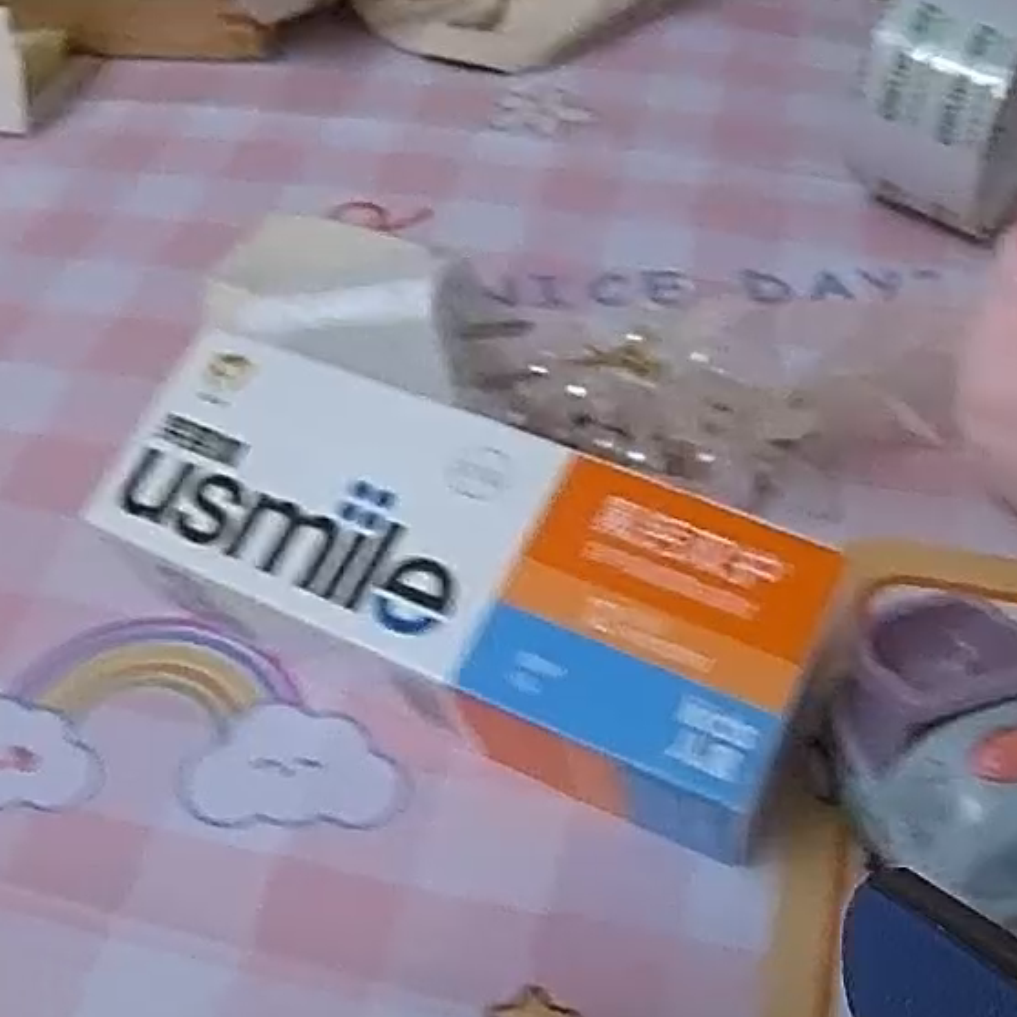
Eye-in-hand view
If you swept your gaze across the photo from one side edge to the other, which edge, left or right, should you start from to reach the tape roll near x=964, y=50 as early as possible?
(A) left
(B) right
B
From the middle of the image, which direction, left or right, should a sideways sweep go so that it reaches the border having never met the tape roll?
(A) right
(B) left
B
